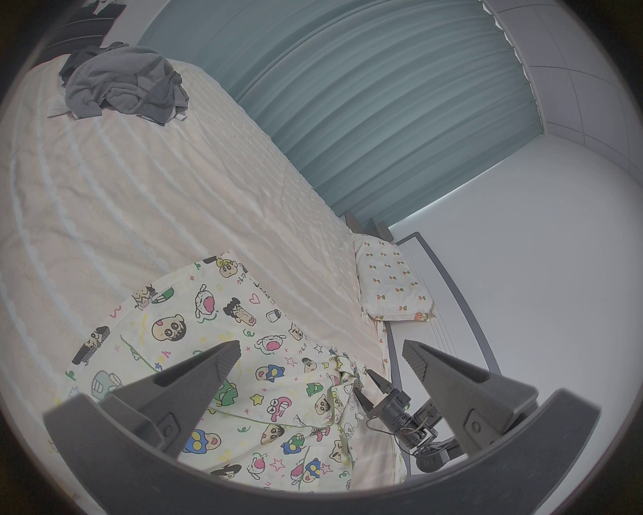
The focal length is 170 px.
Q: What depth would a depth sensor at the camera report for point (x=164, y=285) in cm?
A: 20.0cm
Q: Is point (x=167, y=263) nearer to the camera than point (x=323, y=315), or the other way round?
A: Point (x=167, y=263)
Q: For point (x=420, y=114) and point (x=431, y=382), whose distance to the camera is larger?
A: Point (x=420, y=114)
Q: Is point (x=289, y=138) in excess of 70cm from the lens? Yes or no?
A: Yes
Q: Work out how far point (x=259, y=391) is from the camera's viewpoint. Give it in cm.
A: 23.2cm
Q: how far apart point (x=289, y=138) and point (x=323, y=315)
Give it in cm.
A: 129.5cm
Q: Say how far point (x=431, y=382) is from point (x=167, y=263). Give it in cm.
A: 33.9cm
